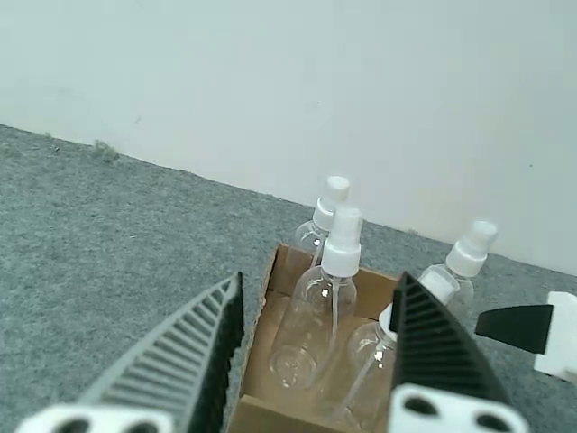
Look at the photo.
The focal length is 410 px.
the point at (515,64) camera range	415 mm.
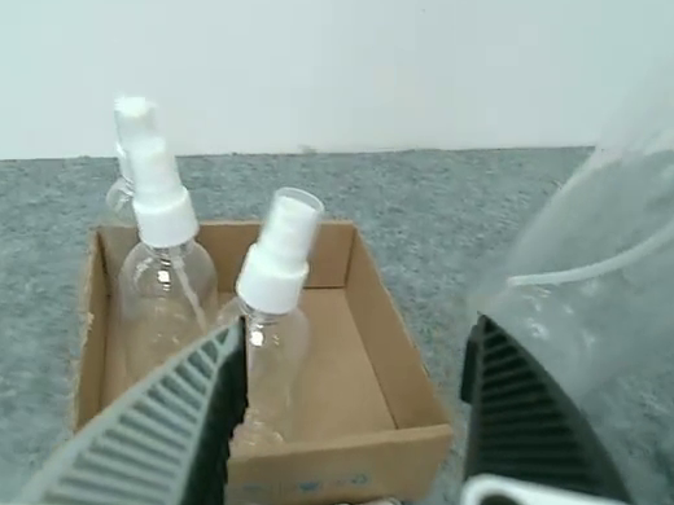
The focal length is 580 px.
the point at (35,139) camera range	467 mm.
